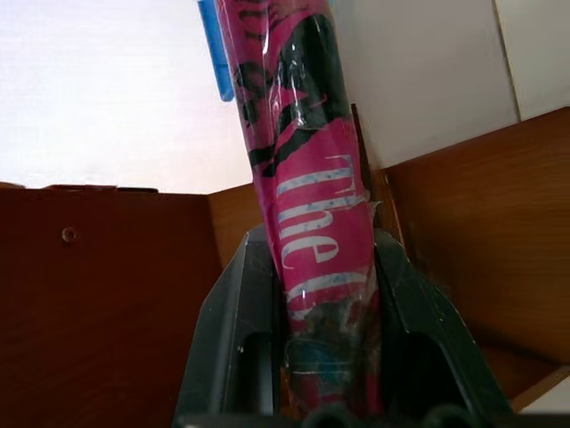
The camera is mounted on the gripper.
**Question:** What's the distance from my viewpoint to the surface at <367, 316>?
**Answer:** approx. 2.5 inches

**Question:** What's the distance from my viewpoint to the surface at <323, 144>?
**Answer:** approx. 2.4 inches

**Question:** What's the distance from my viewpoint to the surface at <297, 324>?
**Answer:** approx. 2.5 inches

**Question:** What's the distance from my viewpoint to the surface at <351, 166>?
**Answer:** approx. 2.5 inches

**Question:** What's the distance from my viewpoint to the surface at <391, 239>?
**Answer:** approx. 3.1 inches

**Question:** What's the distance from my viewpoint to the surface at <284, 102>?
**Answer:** approx. 2.5 inches

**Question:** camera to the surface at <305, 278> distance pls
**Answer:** approx. 2.4 inches

